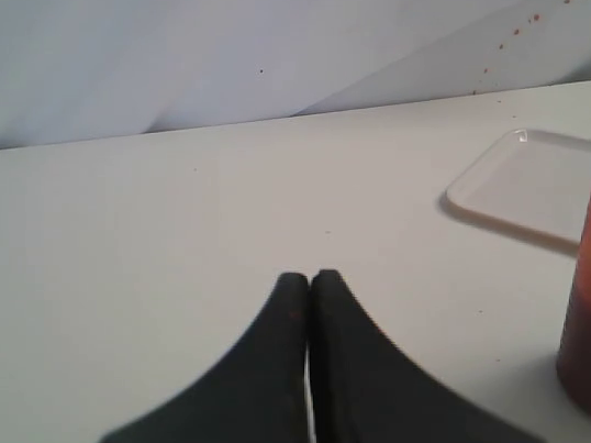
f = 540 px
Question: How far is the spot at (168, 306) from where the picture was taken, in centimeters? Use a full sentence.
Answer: Measured from the camera, the spot at (168, 306) is 42.5 cm away.

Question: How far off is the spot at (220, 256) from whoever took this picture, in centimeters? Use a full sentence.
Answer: The spot at (220, 256) is at a depth of 47.3 cm.

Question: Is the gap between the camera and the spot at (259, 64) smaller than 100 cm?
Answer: Yes

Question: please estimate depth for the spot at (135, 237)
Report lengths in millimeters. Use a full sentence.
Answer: The range from the camera to the spot at (135, 237) is 511 mm.

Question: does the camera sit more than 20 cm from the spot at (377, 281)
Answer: Yes

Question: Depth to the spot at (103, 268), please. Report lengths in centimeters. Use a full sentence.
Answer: The spot at (103, 268) lies at roughly 47.5 cm from the camera.

